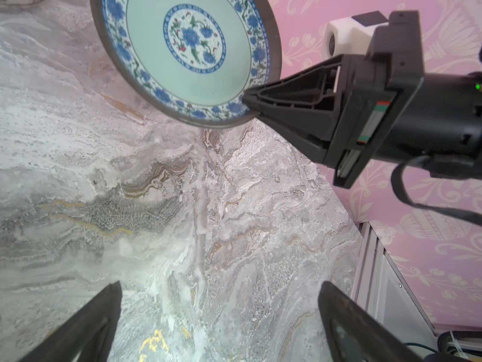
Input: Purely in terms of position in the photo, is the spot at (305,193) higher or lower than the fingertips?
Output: Higher
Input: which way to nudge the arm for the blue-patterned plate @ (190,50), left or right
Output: Left
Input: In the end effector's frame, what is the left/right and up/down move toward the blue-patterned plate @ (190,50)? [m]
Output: 0.022m to the left, then 0.100m up
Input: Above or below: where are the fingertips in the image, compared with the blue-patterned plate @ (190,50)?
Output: Below
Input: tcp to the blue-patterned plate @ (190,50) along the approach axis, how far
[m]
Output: About 0.142m
